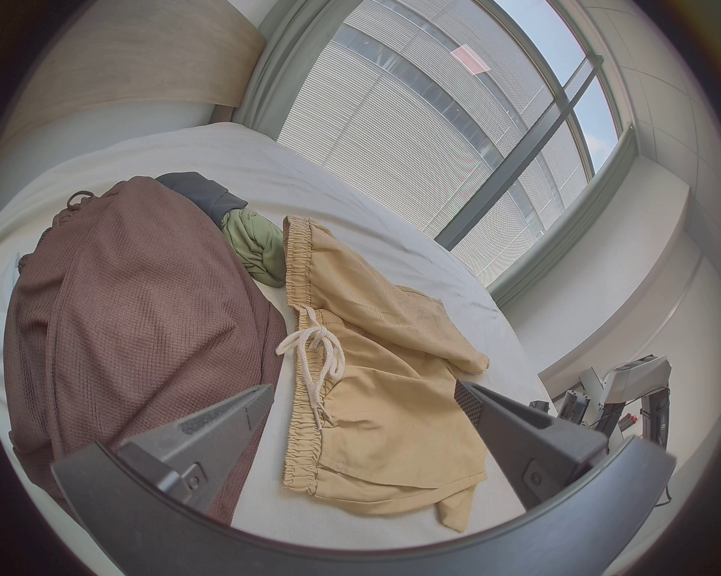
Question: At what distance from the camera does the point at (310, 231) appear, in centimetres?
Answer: Roughly 23.6 cm from the viewpoint.

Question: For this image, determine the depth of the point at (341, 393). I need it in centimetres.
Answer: 18.9 cm, roughly.

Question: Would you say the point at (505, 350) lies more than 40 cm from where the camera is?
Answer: yep

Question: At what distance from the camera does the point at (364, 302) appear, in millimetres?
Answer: About 230 mm.

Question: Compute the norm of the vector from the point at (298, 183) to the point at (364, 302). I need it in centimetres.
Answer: My estimate is 49.9 cm.

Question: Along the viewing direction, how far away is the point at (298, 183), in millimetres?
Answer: 537 mm, roughly.

